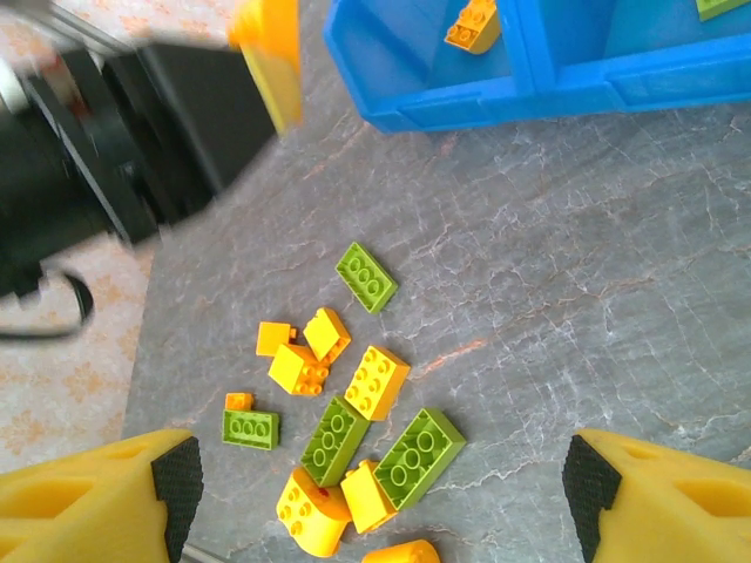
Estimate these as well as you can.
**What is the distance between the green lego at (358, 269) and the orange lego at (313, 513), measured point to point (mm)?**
roughly 192 mm

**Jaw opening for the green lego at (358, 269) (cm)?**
The green lego at (358, 269): about 3.4 cm.

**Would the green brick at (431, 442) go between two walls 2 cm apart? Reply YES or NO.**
NO

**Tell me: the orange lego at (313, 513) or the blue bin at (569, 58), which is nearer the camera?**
The blue bin, I think.

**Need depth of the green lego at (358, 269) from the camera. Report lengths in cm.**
About 39.6 cm from the camera.

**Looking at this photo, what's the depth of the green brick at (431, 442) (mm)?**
Its depth is about 315 mm.

